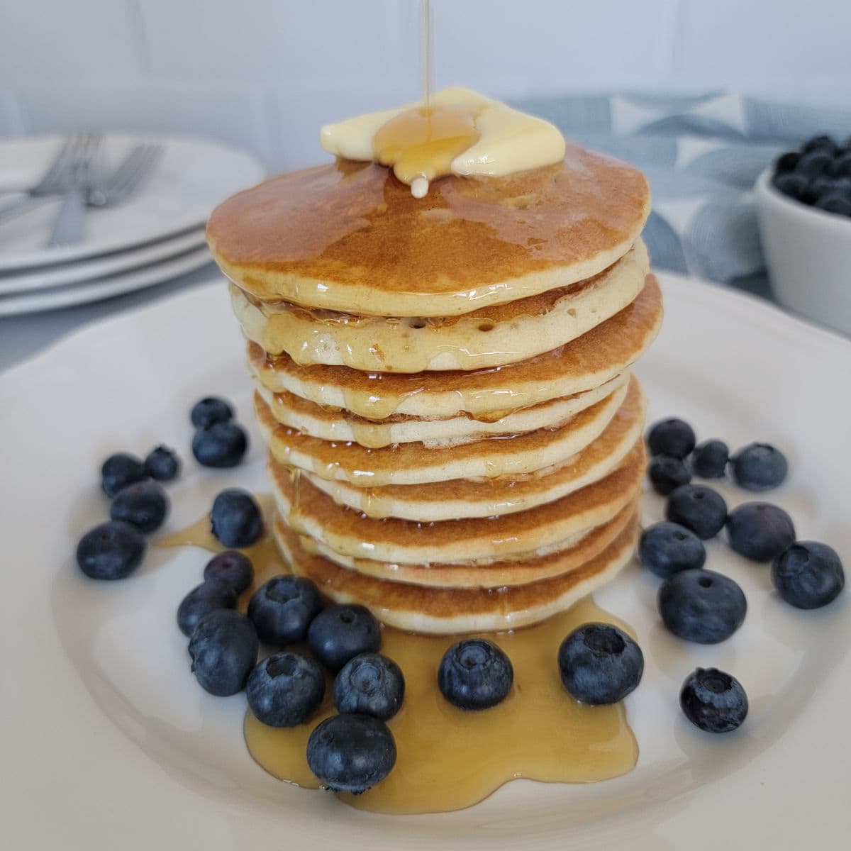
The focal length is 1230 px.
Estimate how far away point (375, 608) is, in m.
0.27
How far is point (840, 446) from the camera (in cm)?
30.0
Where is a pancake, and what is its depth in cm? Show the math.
Pixel: (428, 235)
Edge pixels: (210, 248), (646, 218)
Apparent size = √((646 - 210)² + (248 - 218)²) = 437 px
Real size ≈ 8.8 cm
Distance from the camera = focal length × real size / apparent size = 1230 × 8.8 / 437 = 24.8 cm
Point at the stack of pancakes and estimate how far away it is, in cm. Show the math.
Pixel: (449, 383)
Edge pixels: (384, 169), (503, 628)
Apparent size = √((503 - 384)² + (628 - 169)²) = 474 px
Real size ≈ 9.8 cm
Distance from the camera = focal length × real size / apparent size = 1230 × 9.8 / 474 = 25.4 cm
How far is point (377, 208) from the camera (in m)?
0.25
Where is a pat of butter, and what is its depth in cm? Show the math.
Pixel: (477, 152)
Edge pixels: (320, 140), (562, 140)
Apparent size = 562 - 320 = 242 px
Real size ≈ 5.1 cm
Distance from the camera = focal length × real size / apparent size = 1230 × 5.1 / 242 = 25.9 cm
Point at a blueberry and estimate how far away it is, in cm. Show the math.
Pixel: (701, 605)
Edge pixels: (659, 596), (744, 615)
Apparent size = √((744 - 659)² + (615 - 596)²) = 87 px
Real size ≈ 1.8 cm
Distance from the camera = focal length × real size / apparent size = 1230 × 1.8 / 87 = 25.4 cm
